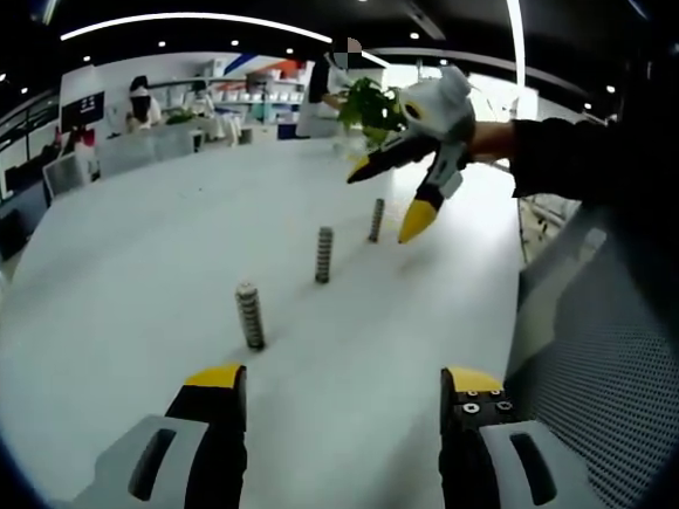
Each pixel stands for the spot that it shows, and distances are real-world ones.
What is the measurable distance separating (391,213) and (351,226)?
0.101 metres

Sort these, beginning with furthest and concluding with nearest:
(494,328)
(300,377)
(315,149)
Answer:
(315,149), (494,328), (300,377)

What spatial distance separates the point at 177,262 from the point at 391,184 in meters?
0.534

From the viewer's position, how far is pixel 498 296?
0.253 m

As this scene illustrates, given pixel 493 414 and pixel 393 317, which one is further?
pixel 393 317

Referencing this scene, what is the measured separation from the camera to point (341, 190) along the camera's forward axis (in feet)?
1.727

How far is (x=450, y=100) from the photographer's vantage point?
20.4cm

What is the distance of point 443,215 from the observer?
0.461 metres

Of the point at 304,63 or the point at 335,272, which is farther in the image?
the point at 304,63

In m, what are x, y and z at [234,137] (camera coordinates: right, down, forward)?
(-1.150, -1.264, 2.312)

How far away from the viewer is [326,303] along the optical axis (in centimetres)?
22.6

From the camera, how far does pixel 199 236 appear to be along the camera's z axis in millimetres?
306

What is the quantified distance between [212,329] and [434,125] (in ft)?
0.974

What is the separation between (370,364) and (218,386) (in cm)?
12.0

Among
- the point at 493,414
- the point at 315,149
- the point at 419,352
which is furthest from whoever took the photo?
the point at 315,149

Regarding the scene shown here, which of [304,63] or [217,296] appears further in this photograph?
[304,63]

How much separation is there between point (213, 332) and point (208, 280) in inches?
2.89

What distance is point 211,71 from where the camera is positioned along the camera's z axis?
10.097 ft

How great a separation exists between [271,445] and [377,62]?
19.199 ft

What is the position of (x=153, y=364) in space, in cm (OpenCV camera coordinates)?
(-14.4, 8.5, 13.8)

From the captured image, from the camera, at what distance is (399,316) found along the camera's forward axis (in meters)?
0.219

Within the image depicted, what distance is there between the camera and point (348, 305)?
0.225 m

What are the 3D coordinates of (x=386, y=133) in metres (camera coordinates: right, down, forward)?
(0.161, -0.419, 0.779)
